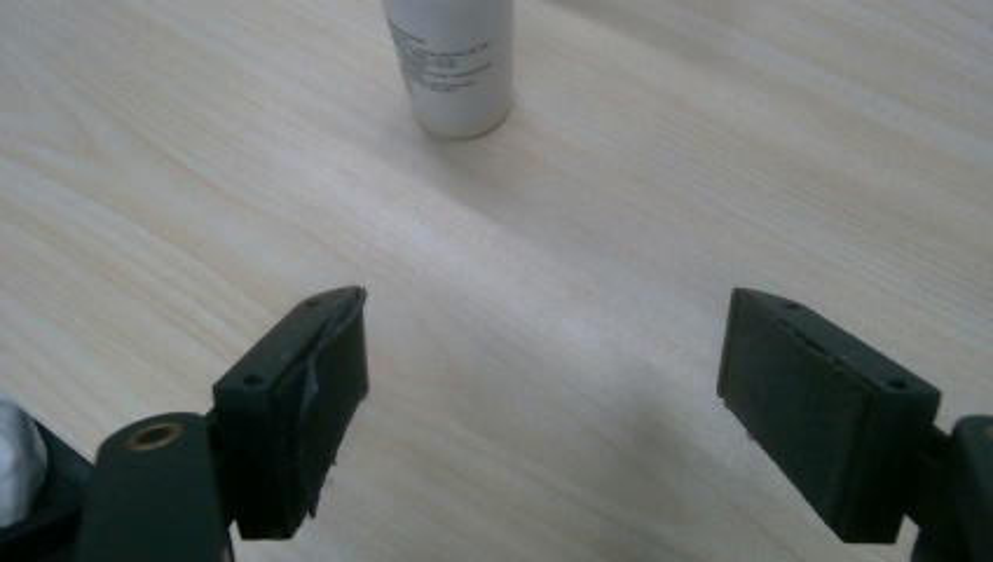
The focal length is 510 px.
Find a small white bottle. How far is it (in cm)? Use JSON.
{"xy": [453, 33], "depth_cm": 11.2}
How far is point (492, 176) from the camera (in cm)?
14.3
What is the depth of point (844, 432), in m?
0.066
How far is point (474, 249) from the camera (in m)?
0.136
